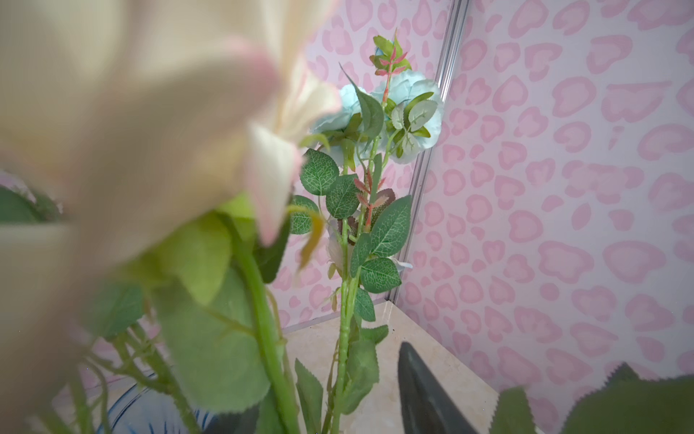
> Sorting objects by depth in ascending order, with depth measured from the camera, which comes first, the pale blue-white bloom located at x=410, y=83 or the green stem located at x=283, y=387?
[1] the green stem [2] the pale blue-white bloom
1
> Trimming the picture strip by strip from its top, does the pale blue-white bloom located at x=410, y=83 survive longer than the green stem located at x=283, y=387?
[1] no [2] yes
1
> After rotating the image 360 degrees, does the pale blue-white bloom located at x=410, y=83 appear to the left of the green stem located at x=283, y=387?
[1] no [2] yes
1
> Pulling a blind down over this picture from the top, which disappears first: the green stem located at x=283, y=387 or the pale blue-white bloom located at x=410, y=83?
[1] the pale blue-white bloom [2] the green stem
1
> If the pale blue-white bloom located at x=410, y=83 got shoved toward the green stem located at x=283, y=387, would it move to the right from the camera's view?
[1] no [2] yes
1
